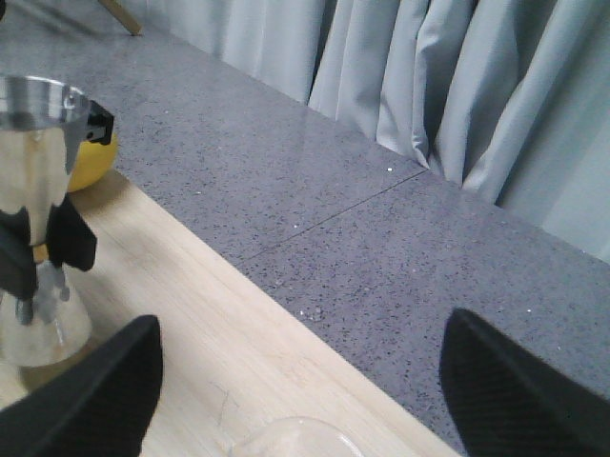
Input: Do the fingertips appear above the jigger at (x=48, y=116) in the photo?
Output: no
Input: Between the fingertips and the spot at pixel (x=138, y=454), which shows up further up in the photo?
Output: the fingertips
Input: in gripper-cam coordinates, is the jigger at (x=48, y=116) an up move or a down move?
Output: up
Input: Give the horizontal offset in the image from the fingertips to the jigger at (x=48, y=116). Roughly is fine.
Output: left by 97 millimeters
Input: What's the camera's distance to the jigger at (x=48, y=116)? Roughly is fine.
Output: 177 millimeters
